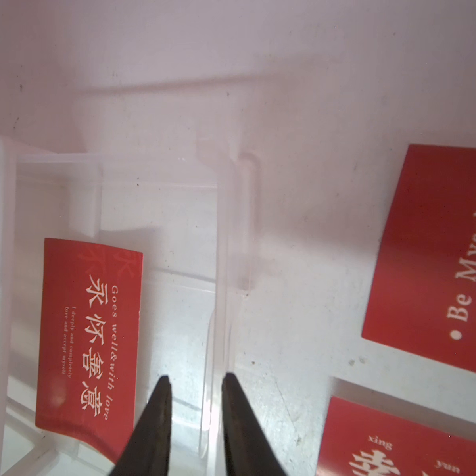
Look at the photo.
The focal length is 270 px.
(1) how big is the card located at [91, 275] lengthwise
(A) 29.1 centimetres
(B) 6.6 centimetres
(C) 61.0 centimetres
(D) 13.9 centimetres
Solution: (D)
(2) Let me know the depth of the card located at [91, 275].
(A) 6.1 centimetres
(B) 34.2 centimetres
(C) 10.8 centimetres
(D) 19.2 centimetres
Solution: (D)
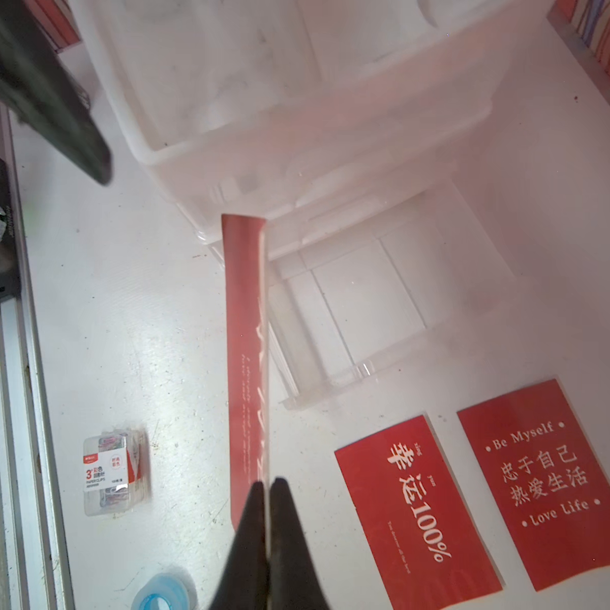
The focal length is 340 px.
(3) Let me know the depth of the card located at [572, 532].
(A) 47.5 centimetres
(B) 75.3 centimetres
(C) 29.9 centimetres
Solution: (C)
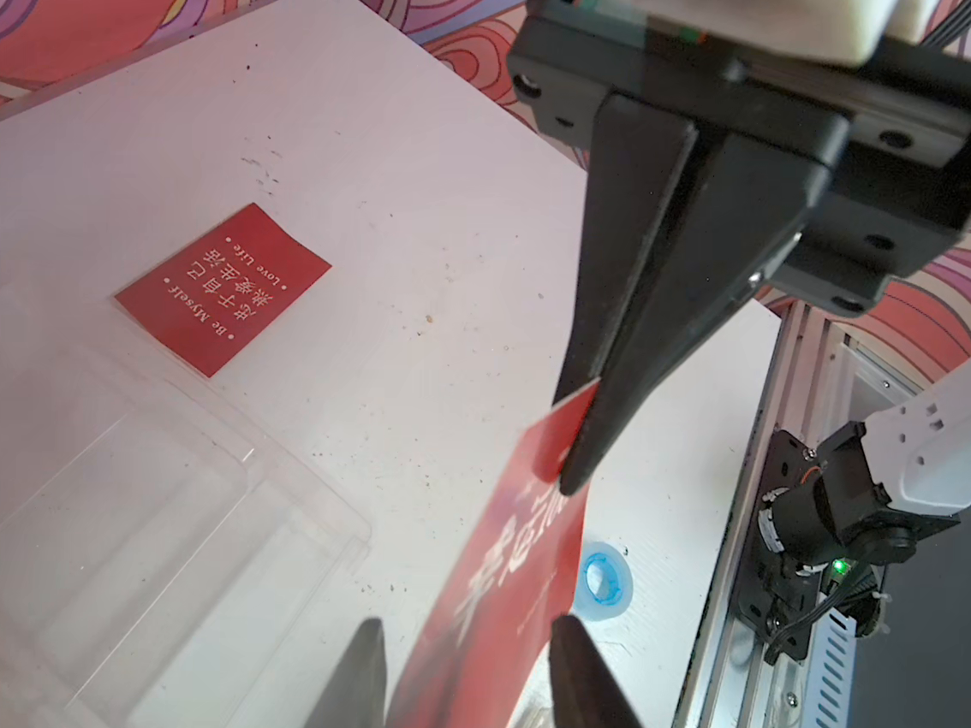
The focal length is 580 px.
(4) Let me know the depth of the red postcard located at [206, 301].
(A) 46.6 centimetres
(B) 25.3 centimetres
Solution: (A)
